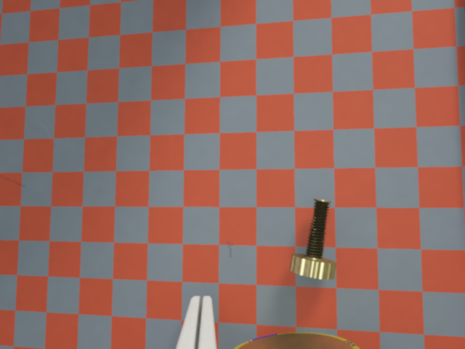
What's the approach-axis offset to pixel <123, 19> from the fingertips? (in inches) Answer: 2.0in
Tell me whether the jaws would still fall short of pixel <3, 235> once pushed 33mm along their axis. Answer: no
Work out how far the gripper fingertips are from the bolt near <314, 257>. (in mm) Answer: 36mm
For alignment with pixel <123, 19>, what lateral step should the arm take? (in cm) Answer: 2.7cm to the left
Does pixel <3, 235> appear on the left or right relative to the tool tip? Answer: left
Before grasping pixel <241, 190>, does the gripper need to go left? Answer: no
